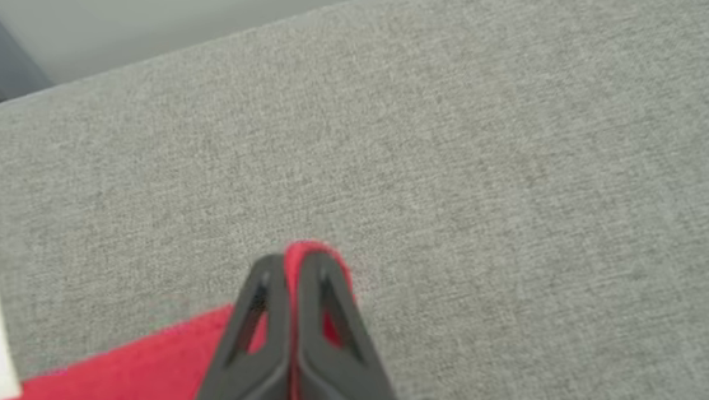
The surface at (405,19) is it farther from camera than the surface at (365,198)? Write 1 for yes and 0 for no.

1

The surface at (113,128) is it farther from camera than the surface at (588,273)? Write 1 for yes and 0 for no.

1

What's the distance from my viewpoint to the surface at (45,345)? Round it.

Roughly 6 inches from the viewpoint.

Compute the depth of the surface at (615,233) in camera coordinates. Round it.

Looks like 7 inches.

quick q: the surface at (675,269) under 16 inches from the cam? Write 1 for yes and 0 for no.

1

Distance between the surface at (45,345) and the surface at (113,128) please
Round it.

Straight line: 3 inches.

